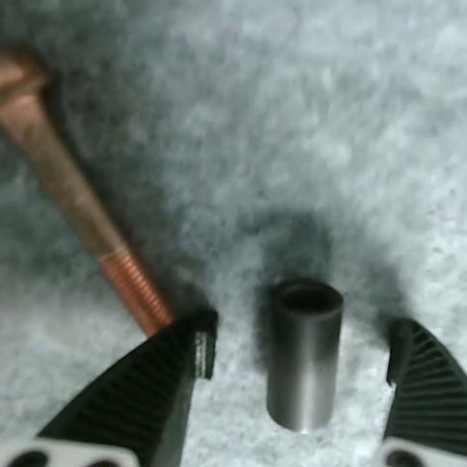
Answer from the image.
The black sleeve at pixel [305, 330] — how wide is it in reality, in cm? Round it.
About 2 cm
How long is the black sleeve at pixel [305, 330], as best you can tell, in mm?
About 43 mm
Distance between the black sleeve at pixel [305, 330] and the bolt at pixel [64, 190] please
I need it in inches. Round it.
About 3 in
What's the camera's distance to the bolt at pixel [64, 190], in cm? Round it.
About 10 cm
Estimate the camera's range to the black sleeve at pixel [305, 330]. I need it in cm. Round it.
About 11 cm
